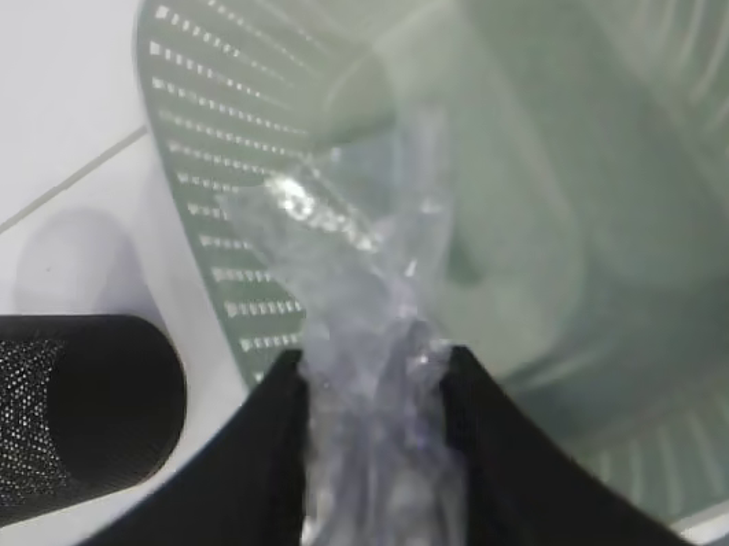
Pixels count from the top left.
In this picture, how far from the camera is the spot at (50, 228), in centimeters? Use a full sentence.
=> From the viewpoint of this photo, the spot at (50, 228) is 35.9 cm away.
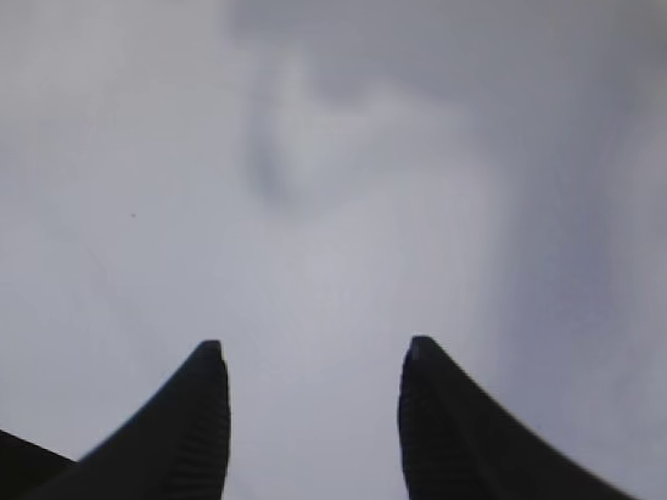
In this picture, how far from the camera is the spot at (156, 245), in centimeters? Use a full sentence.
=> From the viewpoint of this photo, the spot at (156, 245) is 27.5 cm away.
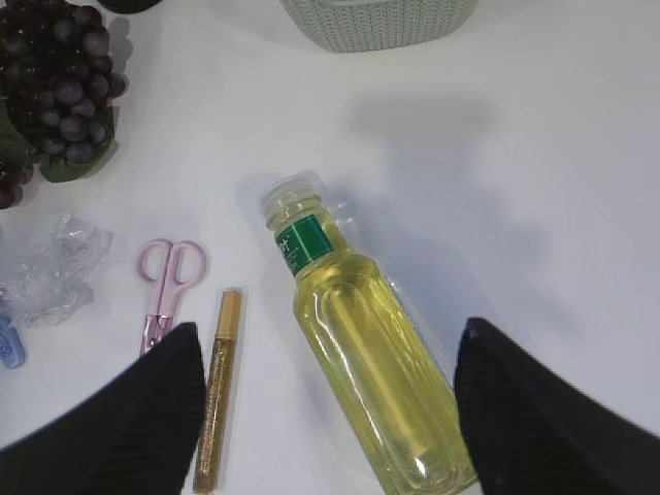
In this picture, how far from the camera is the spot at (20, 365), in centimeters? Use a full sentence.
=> From the viewpoint of this photo, the spot at (20, 365) is 37.0 cm away.
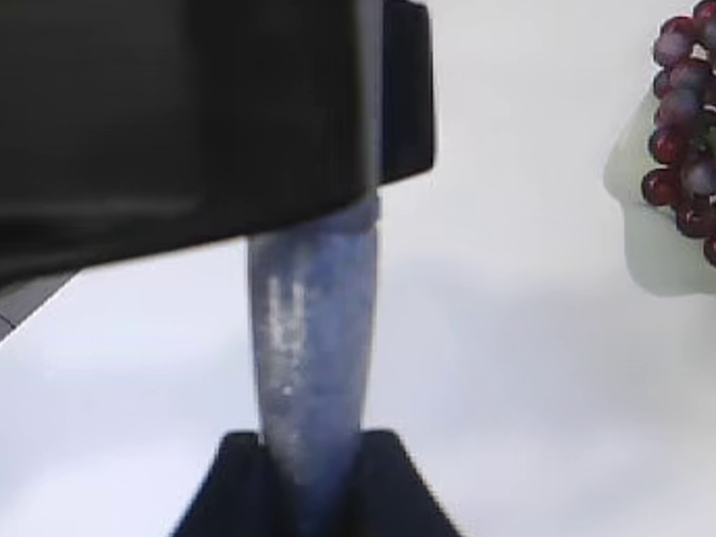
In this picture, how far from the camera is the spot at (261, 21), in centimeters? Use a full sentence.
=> From the viewpoint of this photo, the spot at (261, 21) is 8.3 cm away.
